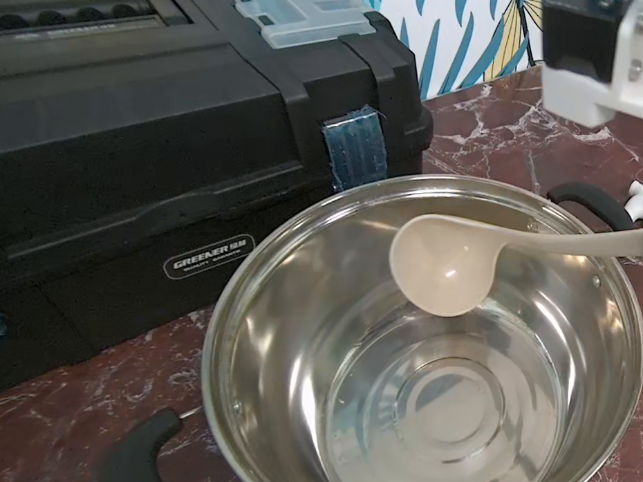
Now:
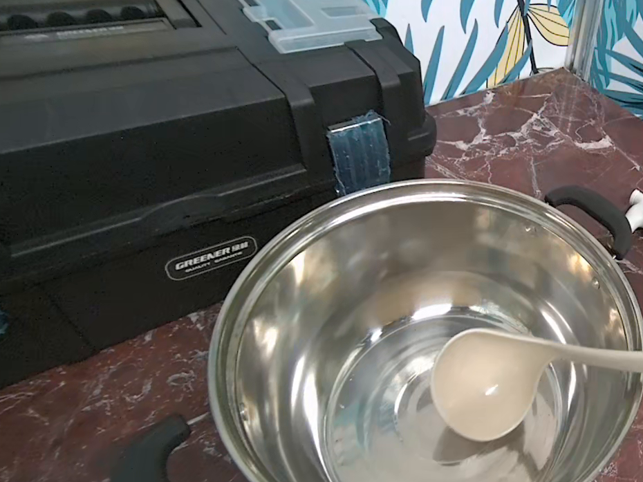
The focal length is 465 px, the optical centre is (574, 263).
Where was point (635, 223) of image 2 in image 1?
[634, 214]
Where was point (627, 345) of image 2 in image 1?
[625, 336]
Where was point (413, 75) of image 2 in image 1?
[407, 68]
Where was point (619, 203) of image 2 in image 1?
[618, 195]
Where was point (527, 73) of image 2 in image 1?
[524, 66]
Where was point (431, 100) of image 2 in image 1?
[428, 94]
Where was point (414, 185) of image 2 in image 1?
[407, 181]
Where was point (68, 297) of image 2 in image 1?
[67, 298]
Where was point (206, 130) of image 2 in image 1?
[200, 127]
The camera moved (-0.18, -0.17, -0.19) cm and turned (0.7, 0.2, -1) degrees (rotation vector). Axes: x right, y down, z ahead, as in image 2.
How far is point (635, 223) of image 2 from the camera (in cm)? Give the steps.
Same point in image 1: (634, 214)
Lens distortion: small
Without the rotation = (634, 214) rotated by (-0.7, -0.2, 1) degrees = (633, 221)
Shift in x = 633 - 635 = -2 px, too small to triangulate
Depth ~ 56.7 cm
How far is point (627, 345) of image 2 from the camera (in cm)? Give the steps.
Same point in image 1: (625, 336)
Lens distortion: small
Without the rotation = (625, 336) rotated by (-0.7, -0.2, 1) degrees = (622, 343)
Shift in x = 622 - 627 = -5 px, too small to triangulate
Depth ~ 32.5 cm
